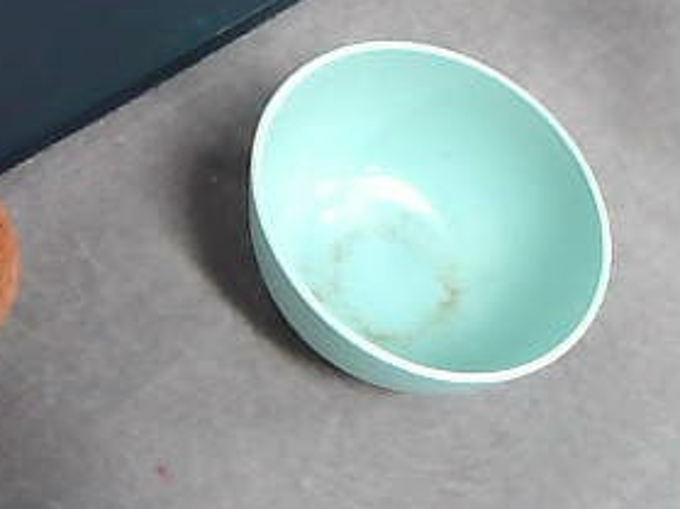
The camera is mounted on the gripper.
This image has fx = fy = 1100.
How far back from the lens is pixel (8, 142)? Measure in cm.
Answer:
37.2cm
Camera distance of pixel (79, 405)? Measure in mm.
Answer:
343mm
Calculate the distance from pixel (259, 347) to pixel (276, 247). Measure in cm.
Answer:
5.4cm
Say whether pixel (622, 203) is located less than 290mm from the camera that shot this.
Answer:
no
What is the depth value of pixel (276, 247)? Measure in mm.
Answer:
328mm
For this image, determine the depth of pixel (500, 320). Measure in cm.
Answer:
38.4cm
